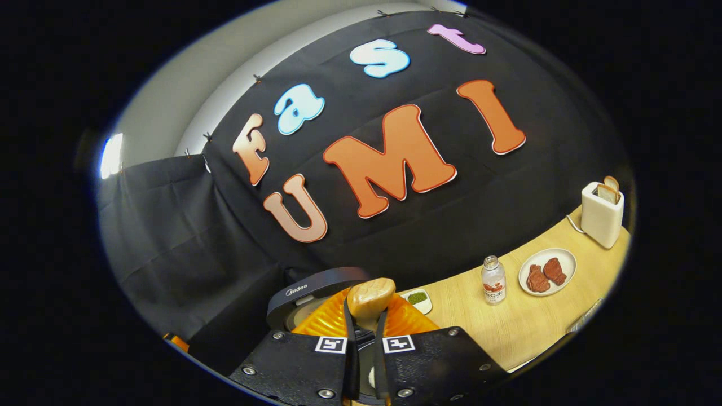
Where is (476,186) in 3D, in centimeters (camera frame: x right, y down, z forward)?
(38.2, -7.3, 51.6)

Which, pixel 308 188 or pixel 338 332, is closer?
pixel 338 332

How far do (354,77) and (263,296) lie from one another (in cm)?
111.5

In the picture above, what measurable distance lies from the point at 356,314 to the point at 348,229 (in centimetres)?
59.1

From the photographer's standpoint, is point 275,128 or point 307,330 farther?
point 275,128

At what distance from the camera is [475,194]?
52.5 cm

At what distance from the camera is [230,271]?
61.7 centimetres

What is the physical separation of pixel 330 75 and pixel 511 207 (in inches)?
34.35

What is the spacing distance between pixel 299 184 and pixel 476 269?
0.78m

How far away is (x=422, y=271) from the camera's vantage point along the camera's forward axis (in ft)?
2.17

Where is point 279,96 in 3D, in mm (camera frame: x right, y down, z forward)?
(-362, -541, 579)

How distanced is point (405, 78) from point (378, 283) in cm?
65.9

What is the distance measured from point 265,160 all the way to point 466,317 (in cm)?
99.3

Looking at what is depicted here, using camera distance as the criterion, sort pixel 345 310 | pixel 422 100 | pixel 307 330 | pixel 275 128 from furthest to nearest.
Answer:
pixel 275 128 > pixel 422 100 > pixel 345 310 > pixel 307 330

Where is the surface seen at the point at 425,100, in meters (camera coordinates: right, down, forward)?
(0.202, -0.387, 0.463)

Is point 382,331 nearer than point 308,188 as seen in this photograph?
Yes

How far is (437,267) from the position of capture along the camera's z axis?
0.64m

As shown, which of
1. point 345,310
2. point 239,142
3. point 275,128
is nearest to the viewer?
point 345,310

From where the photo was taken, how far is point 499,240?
542 millimetres

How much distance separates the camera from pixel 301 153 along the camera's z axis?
62.5 centimetres

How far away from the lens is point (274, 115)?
61.1cm

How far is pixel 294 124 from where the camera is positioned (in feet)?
1.97

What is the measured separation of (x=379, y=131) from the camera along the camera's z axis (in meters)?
0.53
